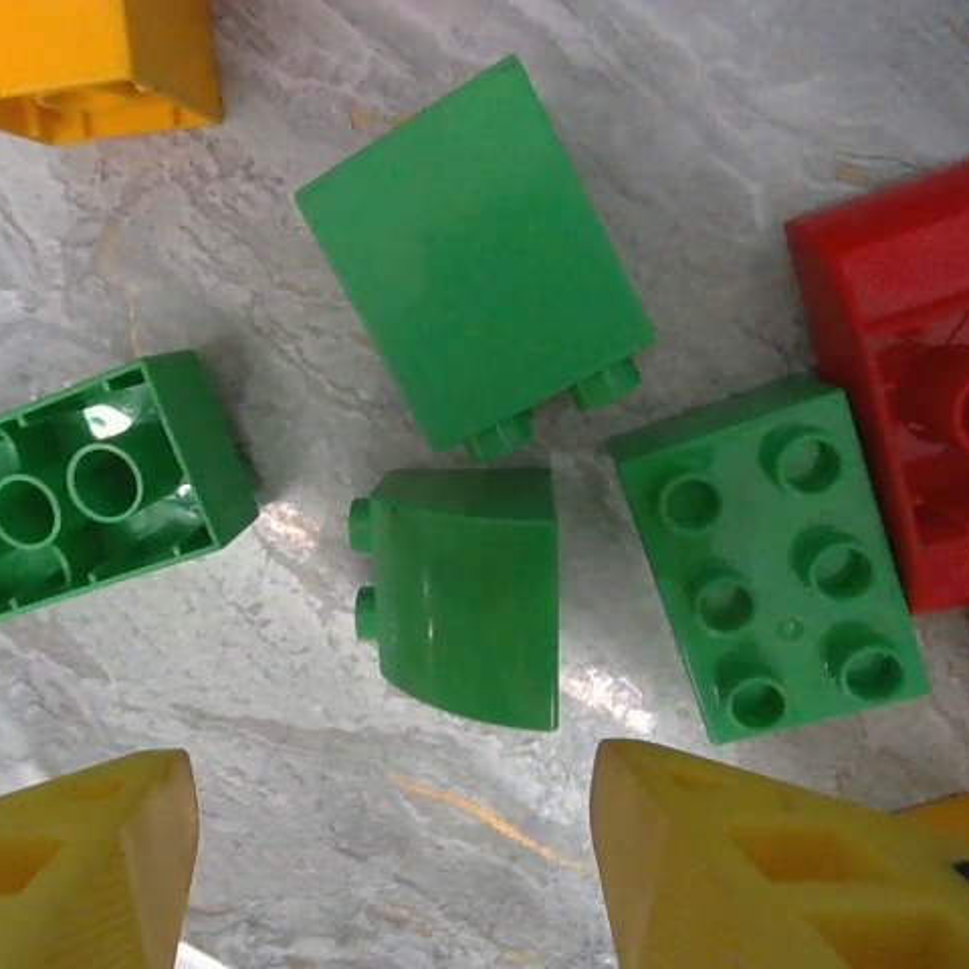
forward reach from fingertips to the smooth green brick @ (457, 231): 32 millimeters
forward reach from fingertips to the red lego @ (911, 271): 34 millimeters
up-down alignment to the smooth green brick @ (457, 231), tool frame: 59 millimeters up
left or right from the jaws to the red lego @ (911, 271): right
